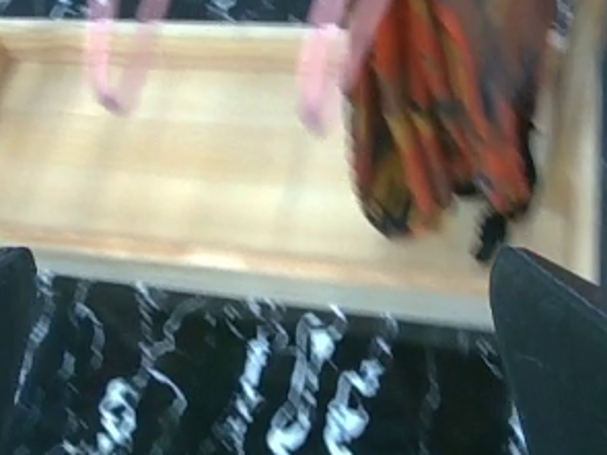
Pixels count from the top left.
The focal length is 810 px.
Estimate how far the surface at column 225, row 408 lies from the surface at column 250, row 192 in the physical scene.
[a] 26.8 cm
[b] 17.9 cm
b

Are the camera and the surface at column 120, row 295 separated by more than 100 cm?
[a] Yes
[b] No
b

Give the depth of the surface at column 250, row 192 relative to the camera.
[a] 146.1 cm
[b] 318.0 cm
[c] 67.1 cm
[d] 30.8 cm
c

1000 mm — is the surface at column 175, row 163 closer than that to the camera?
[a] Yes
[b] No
a

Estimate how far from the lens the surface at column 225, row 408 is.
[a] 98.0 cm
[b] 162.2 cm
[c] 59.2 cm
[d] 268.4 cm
c

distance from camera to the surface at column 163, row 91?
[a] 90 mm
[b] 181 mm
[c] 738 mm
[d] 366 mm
c

